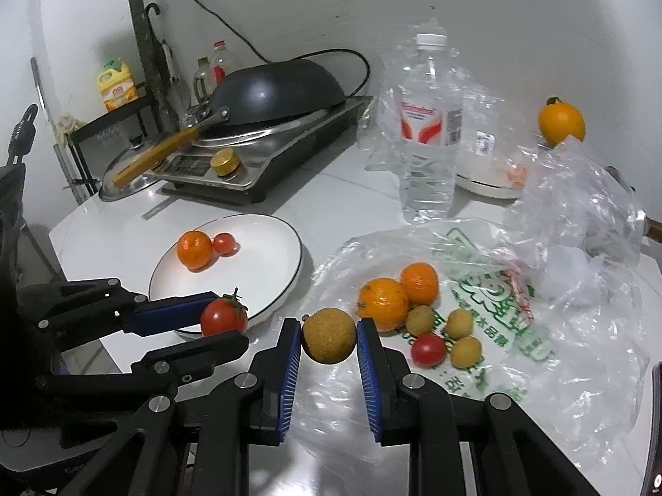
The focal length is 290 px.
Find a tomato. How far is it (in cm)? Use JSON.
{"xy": [429, 348], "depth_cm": 20.4}
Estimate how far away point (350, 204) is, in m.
0.406
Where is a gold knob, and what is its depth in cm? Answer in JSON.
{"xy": [226, 162], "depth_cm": 35.8}
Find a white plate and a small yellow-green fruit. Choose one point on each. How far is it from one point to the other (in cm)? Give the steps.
White plate: at (265, 266), depth ≈ 32.0 cm
Small yellow-green fruit: at (327, 336), depth ≈ 11.5 cm
Difference across the image ≈ 7.2 cm
Depth difference = 32.0 - 11.5 = 20.5 cm
Distance = √(difference across the image² + depth difference²) = √(7.2² + 20.5²) = 21.7 cm
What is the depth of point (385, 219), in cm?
37.2
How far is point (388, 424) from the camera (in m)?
0.066
